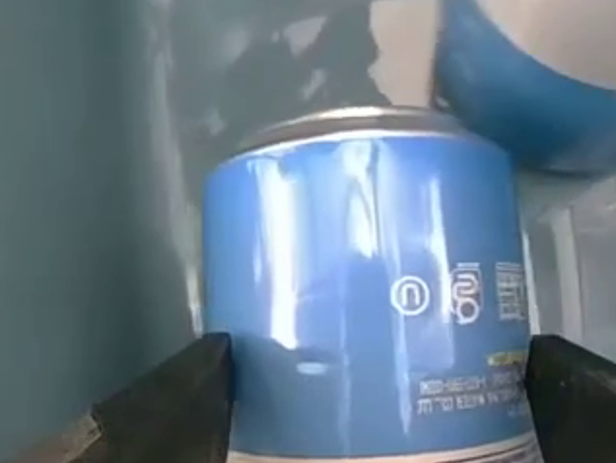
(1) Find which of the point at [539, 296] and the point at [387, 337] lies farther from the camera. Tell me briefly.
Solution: the point at [539, 296]
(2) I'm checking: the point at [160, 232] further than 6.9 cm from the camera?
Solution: yes
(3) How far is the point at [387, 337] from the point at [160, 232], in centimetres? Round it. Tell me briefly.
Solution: The distance is about 9 cm.
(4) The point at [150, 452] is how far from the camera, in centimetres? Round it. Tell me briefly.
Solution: 7 cm.
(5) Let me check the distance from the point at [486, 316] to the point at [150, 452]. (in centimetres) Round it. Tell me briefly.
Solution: They're about 6 cm apart.
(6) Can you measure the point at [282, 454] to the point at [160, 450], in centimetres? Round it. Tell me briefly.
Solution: I'd say 3 cm.
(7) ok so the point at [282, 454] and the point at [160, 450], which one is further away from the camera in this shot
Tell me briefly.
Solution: The more distant is the point at [282, 454].
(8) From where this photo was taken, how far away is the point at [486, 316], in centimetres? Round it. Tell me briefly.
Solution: 10 cm from the camera.
